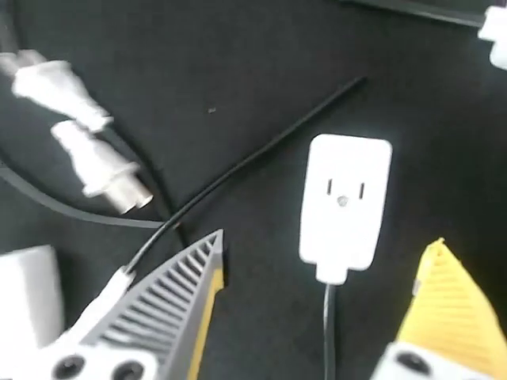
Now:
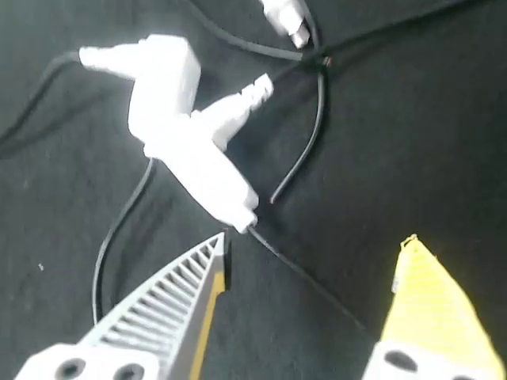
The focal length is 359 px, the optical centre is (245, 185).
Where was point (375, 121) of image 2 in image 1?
[243, 266]
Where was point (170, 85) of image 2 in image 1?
[25, 313]
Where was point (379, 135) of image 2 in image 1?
[251, 279]
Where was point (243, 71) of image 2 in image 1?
[101, 242]
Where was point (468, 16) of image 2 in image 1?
[297, 134]
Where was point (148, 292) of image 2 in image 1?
on the gripper
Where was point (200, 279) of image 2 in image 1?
on the gripper
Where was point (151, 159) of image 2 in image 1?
hidden
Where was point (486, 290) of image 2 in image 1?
out of view
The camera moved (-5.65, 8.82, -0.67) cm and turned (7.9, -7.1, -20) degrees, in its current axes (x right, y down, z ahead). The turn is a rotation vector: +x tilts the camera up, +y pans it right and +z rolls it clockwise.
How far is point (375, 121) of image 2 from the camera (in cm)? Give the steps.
Match in image 1: (243, 266)
Lens distortion: small
Corrected for the turn = (243, 266) rotated by (-7.9, 7.1, 20) degrees = (250, 321)
Parallax in y = 321 − 121 = 200 px
Pixels from centre = 321 − 185 = 136 px
Depth = (focal length × move down − pixels from centre × move ahead) / parallax = (359 × 8.82 − 136 × (-0.67)) / 200 = (3166.38 − (-91.12)) / 200 = 3257.5 / 200 = 16.3 cm
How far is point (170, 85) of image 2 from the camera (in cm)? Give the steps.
Match in image 1: (25, 313)
Lens distortion: small
Corrected for the turn = (25, 313) rotated by (-7.9, 7.1, 20) degrees = (37, 284)
Parallax in y = 284 − 85 = 199 px
Pixels from centre = 284 − 185 = 99 px
Depth = (focal length × move down − pixels from centre × move ahead) / parallax = (359 × 8.82 − 99 × (-0.67)) / 199 = (3166.38 − (-66.33)) / 199 = 3232.71 / 199 = 16.2 cm
